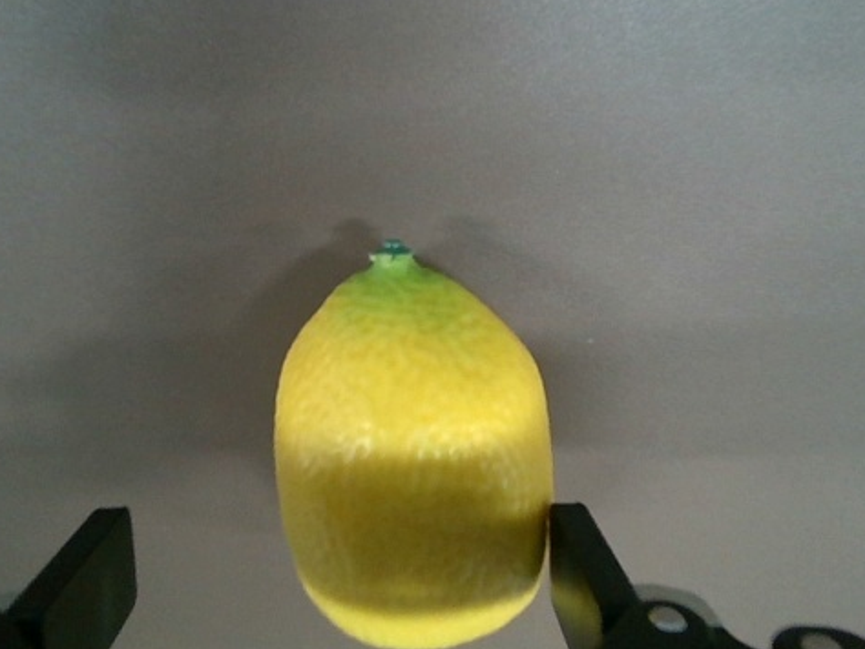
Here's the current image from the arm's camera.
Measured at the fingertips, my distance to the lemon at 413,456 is 4.6cm.
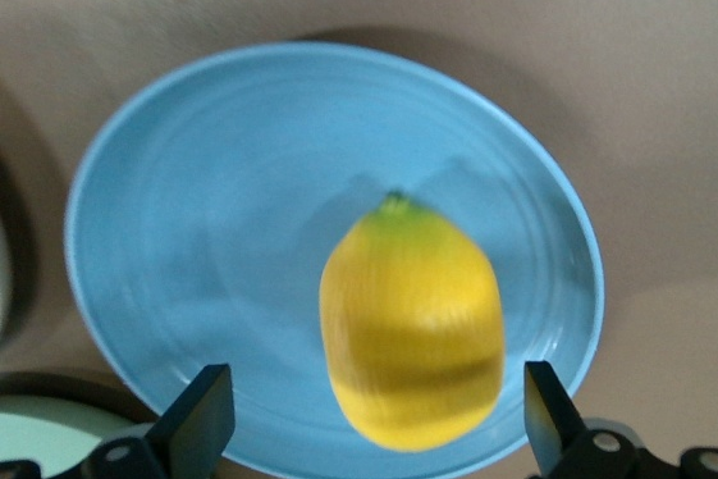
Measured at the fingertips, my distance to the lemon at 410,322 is 3.9cm.
